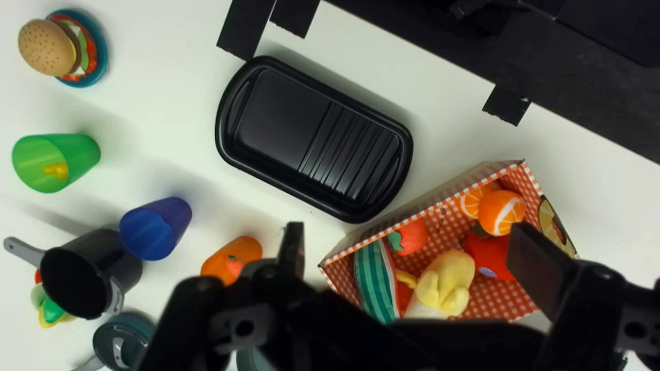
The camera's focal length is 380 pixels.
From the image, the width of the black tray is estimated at 15.1cm.
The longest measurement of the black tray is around 25.8cm.
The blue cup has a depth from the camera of 50.7cm.
